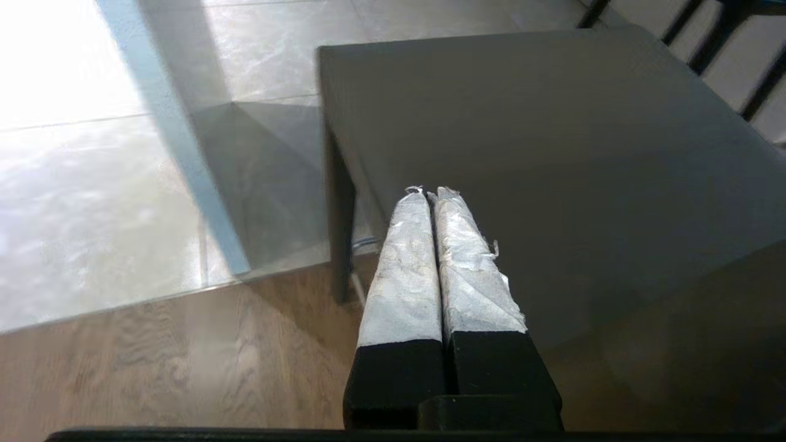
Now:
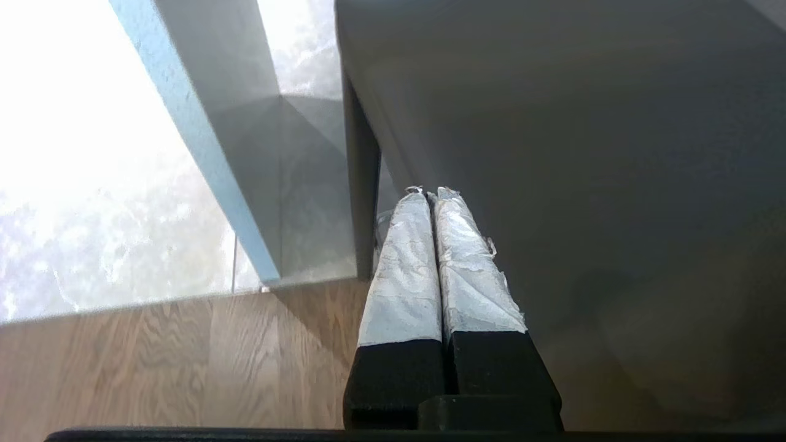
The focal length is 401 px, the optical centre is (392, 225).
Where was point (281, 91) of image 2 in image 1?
[233, 98]
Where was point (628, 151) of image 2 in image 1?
[535, 108]
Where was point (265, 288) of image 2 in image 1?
[237, 281]
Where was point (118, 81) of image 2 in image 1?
[60, 95]
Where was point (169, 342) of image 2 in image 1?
[146, 340]
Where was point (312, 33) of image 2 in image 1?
[258, 43]
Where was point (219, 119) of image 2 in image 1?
[191, 114]
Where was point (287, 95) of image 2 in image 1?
[238, 102]
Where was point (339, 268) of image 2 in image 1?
[308, 257]
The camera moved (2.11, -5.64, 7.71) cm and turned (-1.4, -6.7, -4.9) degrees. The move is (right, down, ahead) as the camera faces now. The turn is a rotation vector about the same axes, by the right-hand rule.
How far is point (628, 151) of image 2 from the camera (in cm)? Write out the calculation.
Match in image 1: (535, 108)
Lens distortion: small
With the camera's turn undone = (535, 108) rotated by (1.4, 6.7, 4.9) degrees = (602, 106)
Parallax in y = 106 − 151 = -45 px
Pixels from centre = 106 − 225 = -119 px
Depth = (focal length × move down − pixels from centre × move ahead) ÷ parallax = (401 × (-5.64) − (-119) × 7.71) ÷ (-45) = (-2261.64 − (-917.49)) ÷ (-45) = -1344.15 ÷ (-45) = 29.9 cm
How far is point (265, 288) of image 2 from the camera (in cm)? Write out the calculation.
Match in image 1: (237, 281)
Lens distortion: small
With the camera's turn undone = (237, 281) rotated by (1.4, 6.7, 4.9) degrees = (286, 258)
Parallax in y = 258 − 288 = -30 px
Pixels from centre = 258 − 225 = 33 px
Depth = (focal length × move down − pixels from centre × move ahead) ÷ parallax = (401 × (-5.64) − 33 × 7.71) ÷ (-30) = (-2261.64 − 254.43) ÷ (-30) = -2516.07 ÷ (-30) = 83.9 cm
